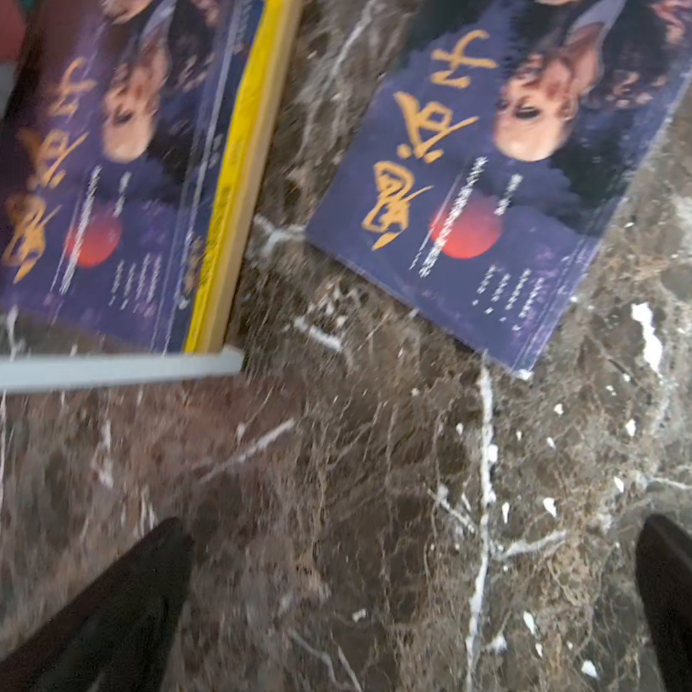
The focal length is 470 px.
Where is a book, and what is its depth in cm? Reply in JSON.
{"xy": [531, 89], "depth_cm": 24.8}
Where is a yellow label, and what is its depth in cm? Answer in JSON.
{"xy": [231, 178], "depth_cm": 27.4}
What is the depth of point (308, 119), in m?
0.315
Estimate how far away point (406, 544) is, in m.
0.260
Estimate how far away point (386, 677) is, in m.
0.256
